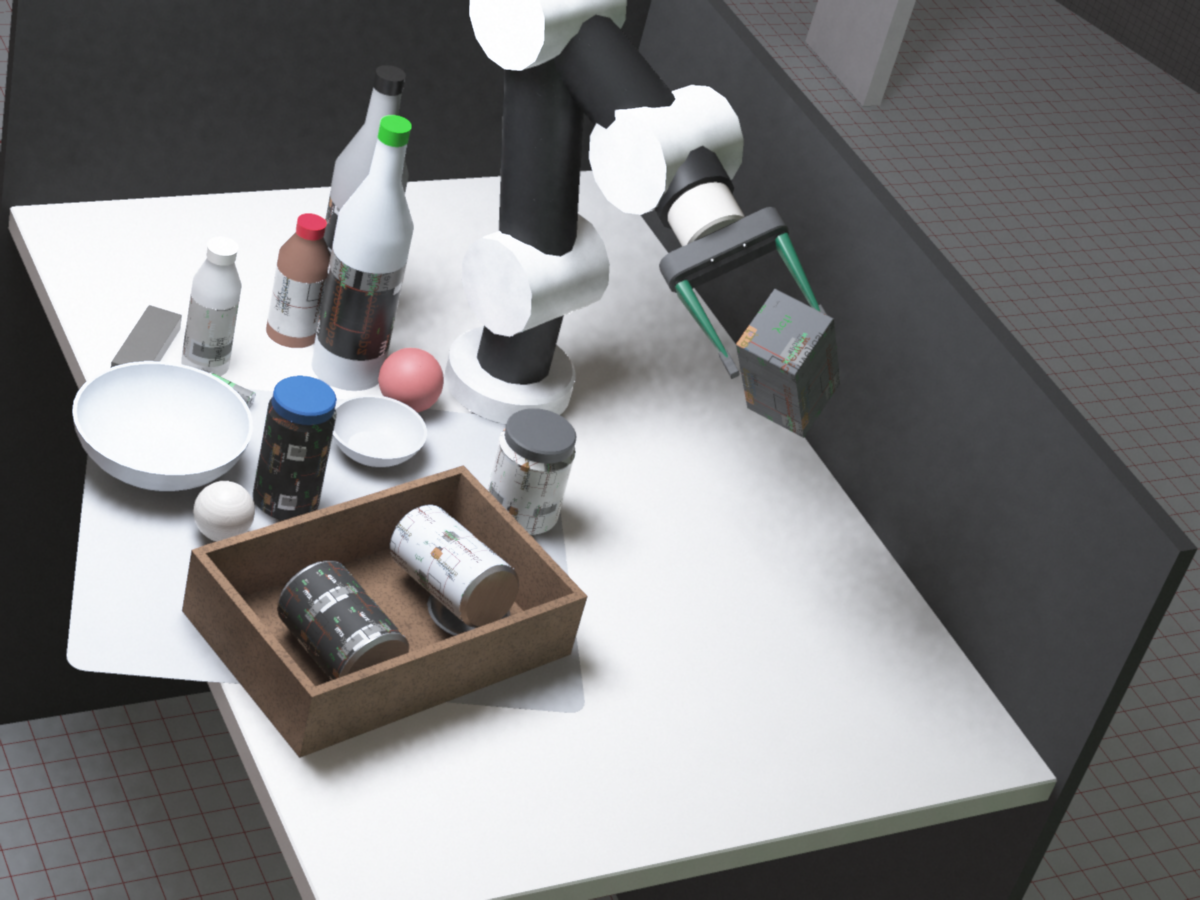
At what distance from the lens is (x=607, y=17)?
7.571 feet

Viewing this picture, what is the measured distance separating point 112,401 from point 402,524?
332 mm

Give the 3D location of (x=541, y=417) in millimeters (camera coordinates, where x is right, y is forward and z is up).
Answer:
(-57, 2338, 32)

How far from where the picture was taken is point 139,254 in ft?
8.473

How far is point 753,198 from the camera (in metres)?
2.633

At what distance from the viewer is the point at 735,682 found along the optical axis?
7.440 ft

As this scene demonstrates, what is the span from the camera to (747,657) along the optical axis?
2.299 metres

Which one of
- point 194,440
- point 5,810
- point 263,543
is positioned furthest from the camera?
point 5,810

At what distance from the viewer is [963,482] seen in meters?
2.344

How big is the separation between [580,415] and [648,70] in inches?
15.74

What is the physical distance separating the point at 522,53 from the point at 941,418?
0.541 m

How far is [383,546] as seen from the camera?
229.3 cm

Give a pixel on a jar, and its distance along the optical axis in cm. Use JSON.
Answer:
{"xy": [295, 447], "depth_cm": 224.0}

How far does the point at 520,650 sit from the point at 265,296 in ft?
1.945

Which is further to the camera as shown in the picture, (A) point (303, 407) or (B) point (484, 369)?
(B) point (484, 369)

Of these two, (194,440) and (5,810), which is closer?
(194,440)

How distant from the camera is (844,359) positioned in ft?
8.226

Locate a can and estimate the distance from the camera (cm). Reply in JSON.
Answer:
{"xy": [338, 621], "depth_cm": 210.9}

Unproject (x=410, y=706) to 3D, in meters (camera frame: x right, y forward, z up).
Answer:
(-0.168, 2.130, -0.227)
